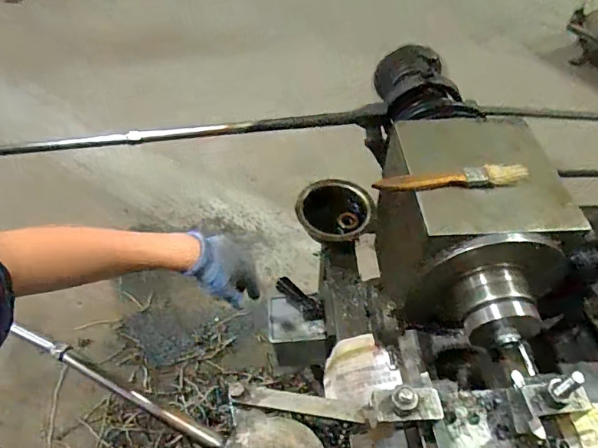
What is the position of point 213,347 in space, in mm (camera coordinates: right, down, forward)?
(-274, 394, 1414)

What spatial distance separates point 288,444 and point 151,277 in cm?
126.7

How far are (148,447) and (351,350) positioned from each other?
0.88 m

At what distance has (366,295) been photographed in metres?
0.71

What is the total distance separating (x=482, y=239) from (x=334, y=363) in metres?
0.33

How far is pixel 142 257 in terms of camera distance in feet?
1.62

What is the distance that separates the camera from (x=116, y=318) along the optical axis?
148.2 centimetres

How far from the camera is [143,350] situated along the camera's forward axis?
1.41 metres

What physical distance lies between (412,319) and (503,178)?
0.21 meters

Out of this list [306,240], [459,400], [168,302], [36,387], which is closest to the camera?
[459,400]

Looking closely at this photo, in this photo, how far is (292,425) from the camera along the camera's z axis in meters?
0.42

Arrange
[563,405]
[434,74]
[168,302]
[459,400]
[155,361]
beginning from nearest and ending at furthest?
[563,405]
[459,400]
[434,74]
[155,361]
[168,302]

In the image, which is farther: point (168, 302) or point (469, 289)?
point (168, 302)

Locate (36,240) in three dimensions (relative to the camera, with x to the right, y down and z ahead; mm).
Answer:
(-264, 16, 445)

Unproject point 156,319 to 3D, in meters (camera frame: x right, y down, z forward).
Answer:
(-0.479, 0.322, 1.491)

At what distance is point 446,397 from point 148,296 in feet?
4.32

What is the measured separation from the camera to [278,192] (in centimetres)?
185.5

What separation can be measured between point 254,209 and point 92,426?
0.94 m

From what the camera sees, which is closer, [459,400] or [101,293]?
[459,400]

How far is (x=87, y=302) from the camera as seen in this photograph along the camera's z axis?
4.937 ft

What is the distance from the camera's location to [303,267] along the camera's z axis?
1.55m

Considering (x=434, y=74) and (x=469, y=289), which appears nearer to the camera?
(x=469, y=289)

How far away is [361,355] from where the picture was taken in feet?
2.05
